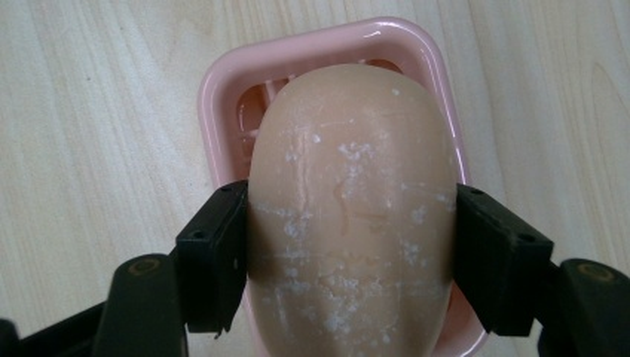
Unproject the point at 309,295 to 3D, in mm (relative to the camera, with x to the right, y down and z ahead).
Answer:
(-1, 27, 74)

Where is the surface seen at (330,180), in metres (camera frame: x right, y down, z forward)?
(0.004, 0.000, 0.072)

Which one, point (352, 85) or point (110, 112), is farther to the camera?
point (110, 112)

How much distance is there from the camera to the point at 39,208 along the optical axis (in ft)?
0.443

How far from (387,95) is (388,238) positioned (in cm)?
3.3

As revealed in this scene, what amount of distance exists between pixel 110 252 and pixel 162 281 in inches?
3.80

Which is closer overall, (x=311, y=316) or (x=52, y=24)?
(x=311, y=316)

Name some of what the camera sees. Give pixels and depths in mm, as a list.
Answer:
- beige soap bar (354, 216): 72 mm

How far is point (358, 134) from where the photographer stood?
0.072 metres

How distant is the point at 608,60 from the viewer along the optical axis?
0.139 meters

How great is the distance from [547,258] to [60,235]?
0.171m

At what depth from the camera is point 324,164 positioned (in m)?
0.073

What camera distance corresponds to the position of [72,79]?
5.26 inches

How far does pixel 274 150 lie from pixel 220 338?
3.83 inches

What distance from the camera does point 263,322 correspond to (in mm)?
82

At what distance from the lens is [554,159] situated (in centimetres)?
14.0

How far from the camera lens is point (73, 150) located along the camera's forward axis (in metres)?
0.135
